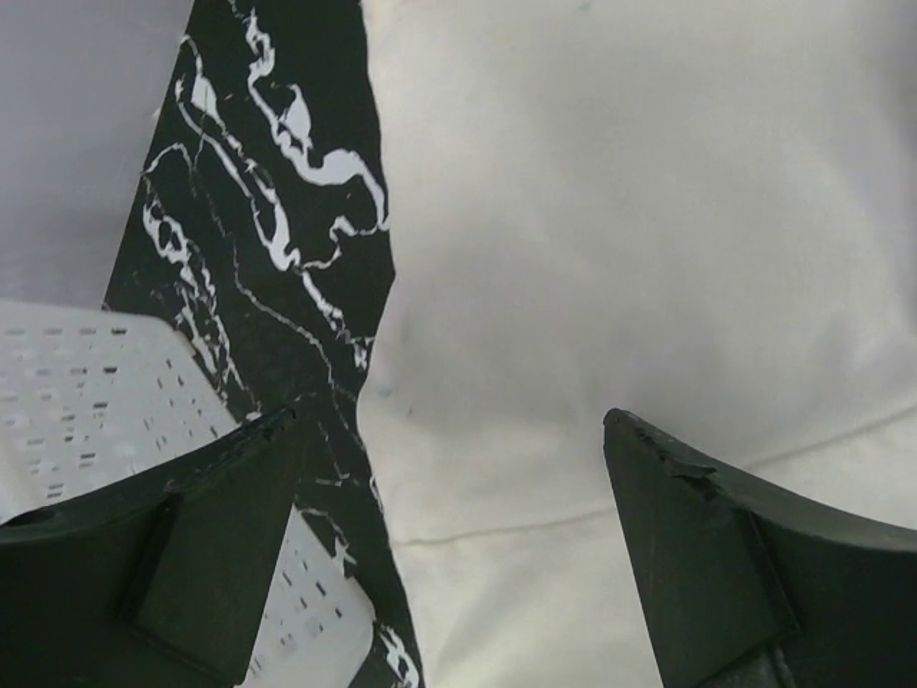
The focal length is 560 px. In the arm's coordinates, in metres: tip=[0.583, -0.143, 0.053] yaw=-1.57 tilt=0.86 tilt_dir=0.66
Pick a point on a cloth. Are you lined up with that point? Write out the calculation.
Cloth: pixel (654, 208)
Spot straight below the gripper: (514, 393)
Error right in the picture ≈ 0.039 m
Error up in the picture ≈ 0.056 m
Picture right, in the arm's axes = (cos(yaw), sin(yaw)) = (cos(-1.57), sin(-1.57)) = (0.001, -1.000)
Picture up, in the arm's axes = (-sin(yaw), cos(yaw)) = (1.000, 0.001)
Move = error right × picture right + error up × picture up = 0.039 × (0.001, -1.000) + 0.056 × (1.000, 0.001) = (0.056, -0.039) m
Goal = tip + move = (0.583, -0.143) + (0.056, -0.039) = (0.639, -0.182) m
Distance to move = √(0.056² + (-0.039)²) = 0.068 m
Lined up (within 0.02 m)? 0.068 ≥ 0.02, so no
